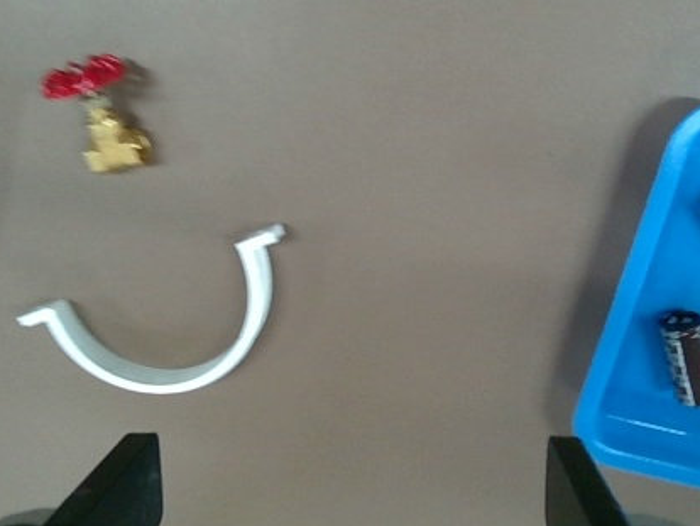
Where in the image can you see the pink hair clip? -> Not found.
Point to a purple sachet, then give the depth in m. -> Can't see any purple sachet.
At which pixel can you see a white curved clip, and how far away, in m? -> column 166, row 381, 0.495m
